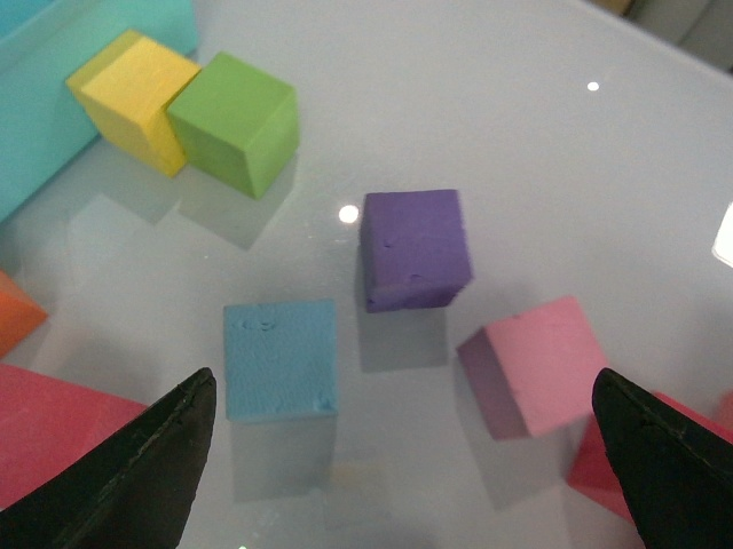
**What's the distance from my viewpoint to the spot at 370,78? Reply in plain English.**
From where the picture was taken, the spot at 370,78 is about 15.4 inches away.

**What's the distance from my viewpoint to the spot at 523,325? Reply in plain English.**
From where the picture was taken, the spot at 523,325 is about 10.0 inches away.

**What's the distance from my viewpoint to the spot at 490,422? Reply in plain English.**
From where the picture was taken, the spot at 490,422 is about 11.3 inches away.

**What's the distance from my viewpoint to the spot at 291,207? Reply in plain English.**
From where the picture was taken, the spot at 291,207 is about 13.3 inches away.

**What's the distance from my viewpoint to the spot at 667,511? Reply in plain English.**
From where the picture was taken, the spot at 667,511 is about 3.1 inches away.

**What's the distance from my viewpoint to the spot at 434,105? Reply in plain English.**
From where the picture was taken, the spot at 434,105 is about 15.3 inches away.

